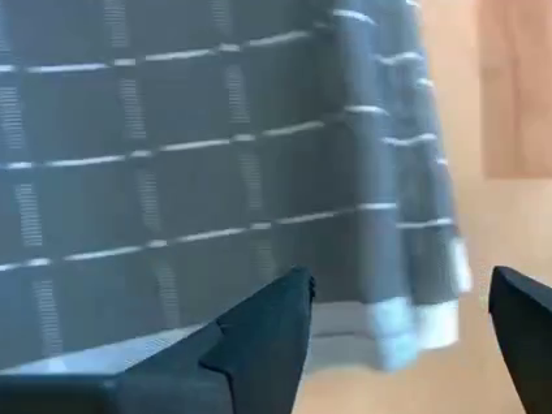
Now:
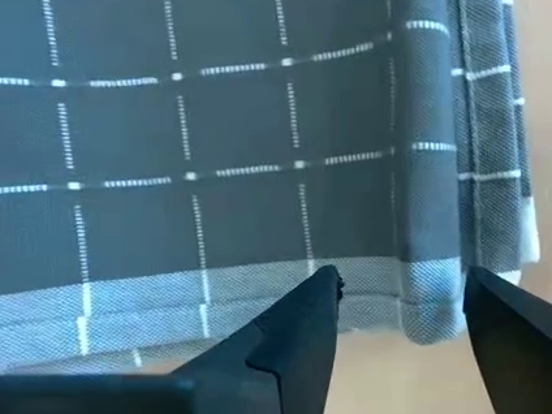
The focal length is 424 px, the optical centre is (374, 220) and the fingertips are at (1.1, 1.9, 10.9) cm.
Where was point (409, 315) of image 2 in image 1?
[371, 349]
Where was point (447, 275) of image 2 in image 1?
[400, 311]
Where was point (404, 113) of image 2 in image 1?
[349, 177]
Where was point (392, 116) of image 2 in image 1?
[343, 180]
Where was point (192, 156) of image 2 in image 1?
[156, 225]
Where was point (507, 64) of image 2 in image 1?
[430, 132]
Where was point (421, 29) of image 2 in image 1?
[362, 112]
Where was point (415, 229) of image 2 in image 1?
[371, 274]
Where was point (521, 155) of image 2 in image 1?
[448, 204]
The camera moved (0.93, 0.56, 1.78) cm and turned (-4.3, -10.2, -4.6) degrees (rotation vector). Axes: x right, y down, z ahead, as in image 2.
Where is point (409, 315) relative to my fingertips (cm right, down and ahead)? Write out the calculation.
Match in image 1: (371, 349)
Lens distortion: small
Corrected for the turn = (371, 349) rotated by (4.3, 10.2, 4.6) degrees = (437, 319)
Disparity in x = 437 - 409 = 28 px
Pixels from centre = 437 - 374 = 63 px
Depth = (focal length · move right - pixels from centre · move ahead) / disparity = (424 · 0.93 - 63 · 1.78) / 28 = (394.32 - 112.14) / 28 = 282.18 / 28 = 10.1 cm
Right of the camera = (x - centre x) · depth / focal length = (409 - 374) · 10.1 / 424 = 0.8 cm
Down from the camera = (y - centre y) · depth / focal length = (315 - 220) · 10.1 / 424 = 2.3 cm
From the fingertips = (right, down, depth) - fingertips = (0.8, 2.3, 10.1) - (1.1, 1.9, 10.9) = (-0.3, 0.4, -0.8) cm
Between the fingers? yes
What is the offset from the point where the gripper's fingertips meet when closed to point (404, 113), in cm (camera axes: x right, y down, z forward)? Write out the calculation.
Match in image 1: (349, 177)
Lens distortion: small
Corrected for the turn = (349, 177) rotated by (4.3, 10.2, 4.6) degrees = (430, 145)
Disparity in y = 145 - 113 = 32 px
Pixels from centre = 145 - 220 = -75 px
Depth = (focal length · move down - pixels from centre · move ahead) / disparity = (424 · 0.56 - (-75) · 1.78) / 32 = (237.44 - (-133.5)) / 32 = 370.94 / 32 = 11.6 cm
Right of the camera = (x - centre x) · depth / focal length = (404 - 374) · 11.6 / 424 = 0.8 cm
Down from the camera = (y - centre y) · depth / focal length = (113 - 220) · 11.6 / 424 = -2.9 cm
From the fingertips = (right, down, depth) - fingertips = (0.8, -2.9, 11.6) - (1.1, 1.9, 10.9) = (-0.3, -4.8, 0.7) cm
Between the fingers? no
